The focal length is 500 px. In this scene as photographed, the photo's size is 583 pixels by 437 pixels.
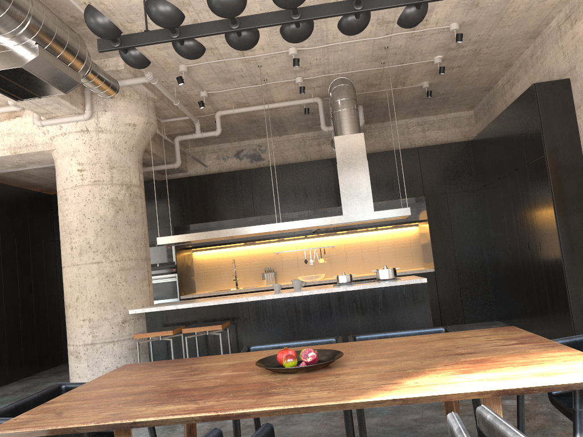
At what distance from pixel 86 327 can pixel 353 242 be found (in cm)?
513

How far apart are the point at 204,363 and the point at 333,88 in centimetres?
441

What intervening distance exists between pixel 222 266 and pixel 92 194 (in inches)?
156

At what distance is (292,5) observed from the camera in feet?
7.88

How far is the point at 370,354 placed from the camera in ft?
8.56

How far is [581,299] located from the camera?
18.1 ft

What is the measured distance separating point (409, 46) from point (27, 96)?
4345mm

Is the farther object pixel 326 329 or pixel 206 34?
pixel 326 329

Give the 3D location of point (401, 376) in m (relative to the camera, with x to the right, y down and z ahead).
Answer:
(0.45, 0.65, 2.07)

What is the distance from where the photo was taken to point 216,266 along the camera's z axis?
9763mm

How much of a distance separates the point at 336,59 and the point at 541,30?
2546 mm

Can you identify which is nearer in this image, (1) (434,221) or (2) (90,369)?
(2) (90,369)

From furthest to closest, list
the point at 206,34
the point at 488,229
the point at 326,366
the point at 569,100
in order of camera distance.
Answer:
the point at 488,229 → the point at 569,100 → the point at 206,34 → the point at 326,366

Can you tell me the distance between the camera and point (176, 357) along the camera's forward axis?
6239 millimetres

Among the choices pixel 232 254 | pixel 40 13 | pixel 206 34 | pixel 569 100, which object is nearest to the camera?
pixel 206 34

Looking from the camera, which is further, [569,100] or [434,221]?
[434,221]

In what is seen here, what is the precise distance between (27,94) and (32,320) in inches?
193

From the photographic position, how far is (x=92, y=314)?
5993 millimetres

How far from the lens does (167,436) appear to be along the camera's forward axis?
4100 mm

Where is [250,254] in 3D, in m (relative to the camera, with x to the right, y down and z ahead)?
(-0.78, 0.68, 9.72)

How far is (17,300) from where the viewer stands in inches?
309

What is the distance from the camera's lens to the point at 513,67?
7.34 m

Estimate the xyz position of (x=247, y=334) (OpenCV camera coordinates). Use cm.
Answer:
(-50, 135, 585)
